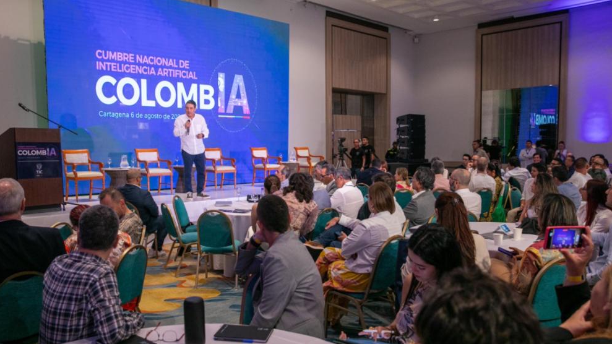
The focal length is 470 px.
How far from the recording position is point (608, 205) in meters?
3.65

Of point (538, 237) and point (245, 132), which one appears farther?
point (245, 132)

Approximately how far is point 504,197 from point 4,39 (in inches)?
353

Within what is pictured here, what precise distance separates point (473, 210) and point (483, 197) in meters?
1.24

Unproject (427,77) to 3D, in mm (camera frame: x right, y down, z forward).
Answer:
(4536, -3515, 17727)

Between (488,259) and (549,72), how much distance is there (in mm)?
14178

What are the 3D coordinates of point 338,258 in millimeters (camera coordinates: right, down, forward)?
(273, 725, 3961)

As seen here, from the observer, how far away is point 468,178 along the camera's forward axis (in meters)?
5.80

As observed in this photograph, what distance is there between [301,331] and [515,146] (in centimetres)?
1521

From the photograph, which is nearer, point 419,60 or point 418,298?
point 418,298

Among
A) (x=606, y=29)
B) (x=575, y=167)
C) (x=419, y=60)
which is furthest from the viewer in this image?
(x=419, y=60)

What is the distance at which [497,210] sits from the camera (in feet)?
21.0

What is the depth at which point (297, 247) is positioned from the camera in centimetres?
239

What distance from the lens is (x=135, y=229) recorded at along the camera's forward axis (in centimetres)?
418

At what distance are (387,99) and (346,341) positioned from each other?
49.8 ft

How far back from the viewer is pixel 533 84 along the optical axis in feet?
49.9

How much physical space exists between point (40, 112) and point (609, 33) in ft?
49.3

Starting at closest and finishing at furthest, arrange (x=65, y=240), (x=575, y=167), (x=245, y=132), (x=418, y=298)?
(x=418, y=298) < (x=65, y=240) < (x=575, y=167) < (x=245, y=132)

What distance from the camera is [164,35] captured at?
400 inches

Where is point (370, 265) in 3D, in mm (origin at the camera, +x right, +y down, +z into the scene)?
(475, 686, 3479)

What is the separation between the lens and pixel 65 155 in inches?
331

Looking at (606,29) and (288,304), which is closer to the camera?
(288,304)

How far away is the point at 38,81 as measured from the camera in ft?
29.1
